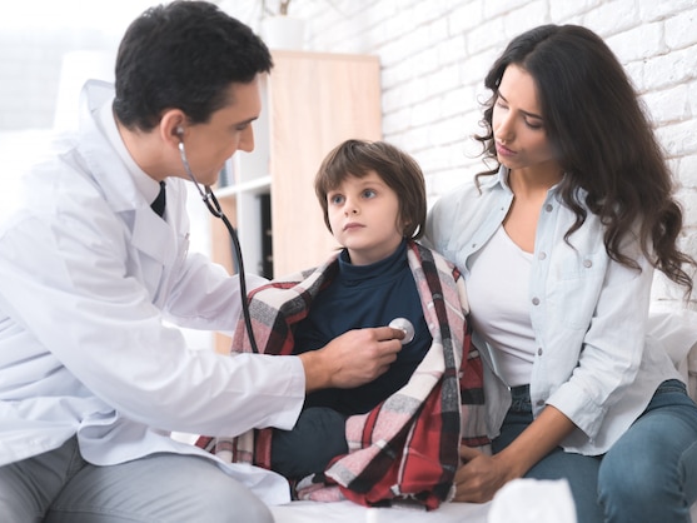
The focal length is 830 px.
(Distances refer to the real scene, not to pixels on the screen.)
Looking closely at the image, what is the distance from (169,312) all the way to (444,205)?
0.60 meters

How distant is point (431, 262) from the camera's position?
5.03 ft

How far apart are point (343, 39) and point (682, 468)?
2.20 meters

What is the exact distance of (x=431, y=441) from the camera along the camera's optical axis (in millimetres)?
1305

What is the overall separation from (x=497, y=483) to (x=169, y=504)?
1.73 ft

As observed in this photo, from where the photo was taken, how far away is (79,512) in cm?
126

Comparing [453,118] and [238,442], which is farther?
[453,118]

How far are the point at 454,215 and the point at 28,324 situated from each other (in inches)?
32.7

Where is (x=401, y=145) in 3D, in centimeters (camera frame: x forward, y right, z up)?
(272, 17, 38)

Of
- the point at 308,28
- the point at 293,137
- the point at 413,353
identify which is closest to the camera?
the point at 413,353

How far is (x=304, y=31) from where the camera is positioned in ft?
10.2

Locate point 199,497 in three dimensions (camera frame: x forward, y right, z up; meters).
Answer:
(1.20, -0.22, -0.34)

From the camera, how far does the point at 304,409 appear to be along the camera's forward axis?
1.42m

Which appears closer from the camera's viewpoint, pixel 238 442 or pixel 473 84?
pixel 238 442

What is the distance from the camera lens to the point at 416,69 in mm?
2633

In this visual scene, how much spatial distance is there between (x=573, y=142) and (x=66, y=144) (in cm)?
86

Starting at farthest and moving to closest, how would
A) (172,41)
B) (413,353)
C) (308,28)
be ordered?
1. (308,28)
2. (413,353)
3. (172,41)

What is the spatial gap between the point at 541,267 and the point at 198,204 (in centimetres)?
215

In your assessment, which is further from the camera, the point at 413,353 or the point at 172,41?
the point at 413,353

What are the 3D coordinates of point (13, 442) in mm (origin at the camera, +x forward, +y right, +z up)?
(1222, -492, -265)

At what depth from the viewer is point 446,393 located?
1363mm

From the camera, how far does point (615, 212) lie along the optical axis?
146 cm

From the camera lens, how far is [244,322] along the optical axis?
150 centimetres
